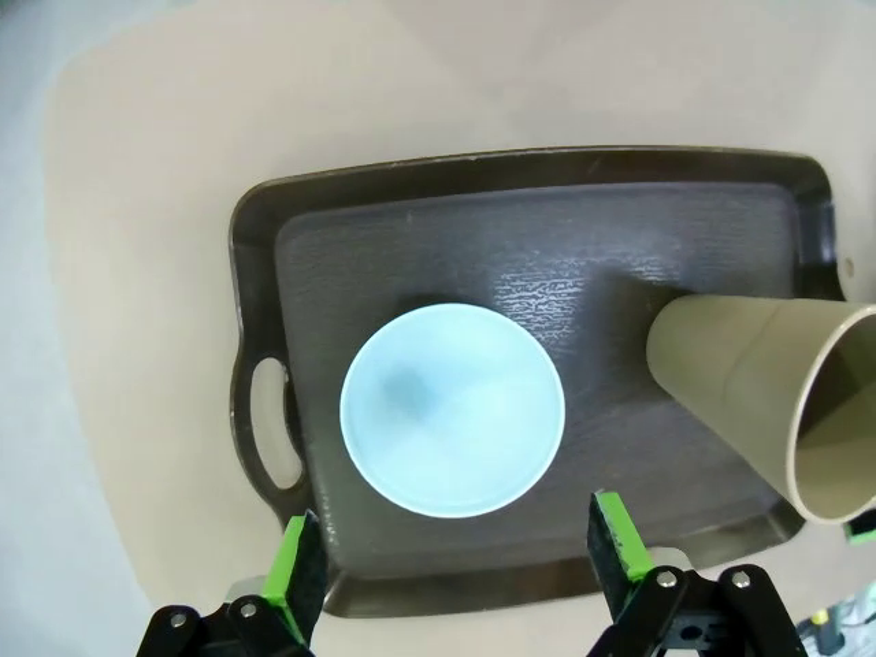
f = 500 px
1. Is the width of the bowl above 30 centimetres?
no
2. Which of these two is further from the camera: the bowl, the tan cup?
the bowl
